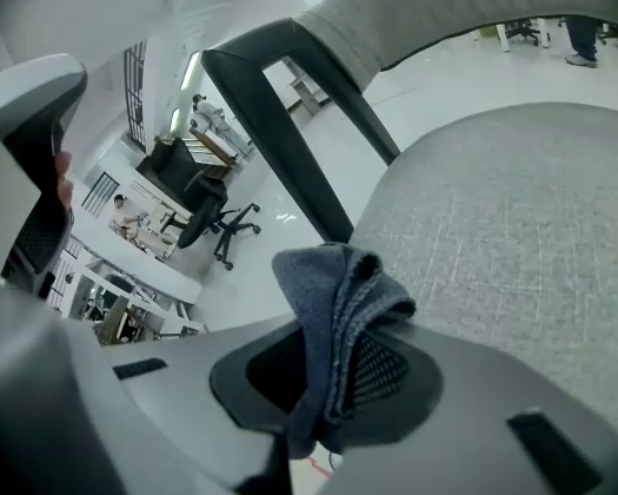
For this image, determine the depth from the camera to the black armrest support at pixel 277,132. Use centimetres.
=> About 12.0 cm.
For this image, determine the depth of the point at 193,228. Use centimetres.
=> About 124.4 cm.
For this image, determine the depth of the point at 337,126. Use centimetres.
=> About 166.4 cm.
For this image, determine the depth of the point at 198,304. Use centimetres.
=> About 160.4 cm.
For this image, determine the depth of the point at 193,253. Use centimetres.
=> About 190.6 cm.
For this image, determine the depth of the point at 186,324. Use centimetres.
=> About 130.7 cm.
